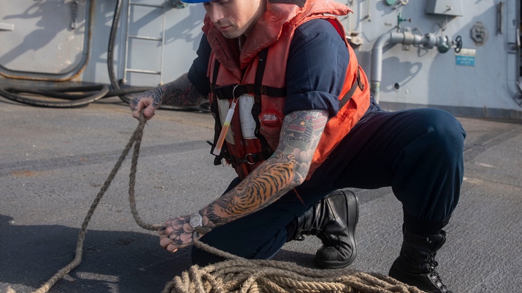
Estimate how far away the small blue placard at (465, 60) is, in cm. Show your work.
Edges: (455, 59), (475, 61)
Physical size ≈ 27.9 cm
Apparent size = √((475 - 455)² + (61 - 59)²) = 20 px
Focal length ≈ 620 px
Distance = focal length × physical size / apparent size = 620 × 27.9 / 20 = 864.9 cm
